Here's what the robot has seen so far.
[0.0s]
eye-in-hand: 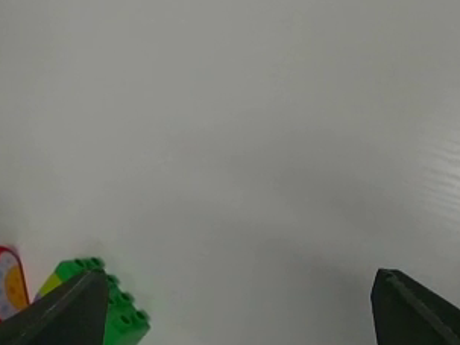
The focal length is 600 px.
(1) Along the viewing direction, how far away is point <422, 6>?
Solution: 31.7 centimeters
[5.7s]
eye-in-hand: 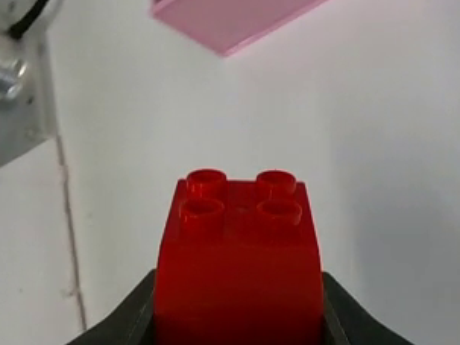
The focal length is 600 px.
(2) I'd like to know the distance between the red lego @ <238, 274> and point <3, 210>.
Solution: 43.0 centimeters
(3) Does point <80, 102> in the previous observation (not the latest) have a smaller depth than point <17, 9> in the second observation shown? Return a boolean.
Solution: true
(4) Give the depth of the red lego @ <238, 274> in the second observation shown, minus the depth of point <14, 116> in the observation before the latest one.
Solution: -32.9 centimeters
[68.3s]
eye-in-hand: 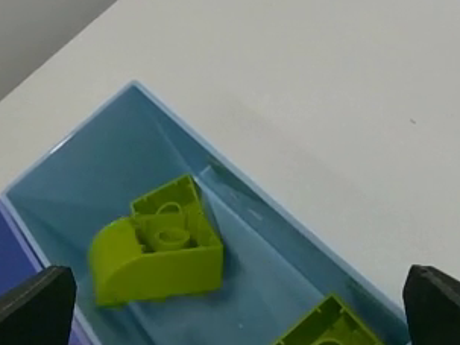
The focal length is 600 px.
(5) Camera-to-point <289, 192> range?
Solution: 28.3 centimeters
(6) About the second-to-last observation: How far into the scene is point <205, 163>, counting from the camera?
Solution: 39.7 centimeters
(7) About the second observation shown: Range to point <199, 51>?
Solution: 41.8 centimeters
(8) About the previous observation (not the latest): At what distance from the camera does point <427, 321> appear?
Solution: 29.9 centimeters
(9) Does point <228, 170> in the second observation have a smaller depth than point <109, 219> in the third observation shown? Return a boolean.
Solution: false
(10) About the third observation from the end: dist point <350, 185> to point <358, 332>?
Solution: 8.0 centimeters
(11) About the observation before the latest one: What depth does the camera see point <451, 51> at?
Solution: 31.9 centimeters
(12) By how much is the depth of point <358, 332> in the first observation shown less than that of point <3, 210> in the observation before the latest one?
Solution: 18.0 centimeters
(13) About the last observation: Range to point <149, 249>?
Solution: 24.0 centimeters
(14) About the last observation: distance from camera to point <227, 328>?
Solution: 24.8 centimeters
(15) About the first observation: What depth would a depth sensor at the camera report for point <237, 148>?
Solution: 35.9 centimeters
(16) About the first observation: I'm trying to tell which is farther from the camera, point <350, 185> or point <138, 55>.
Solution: point <138, 55>
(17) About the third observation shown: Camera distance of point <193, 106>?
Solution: 34.5 centimeters
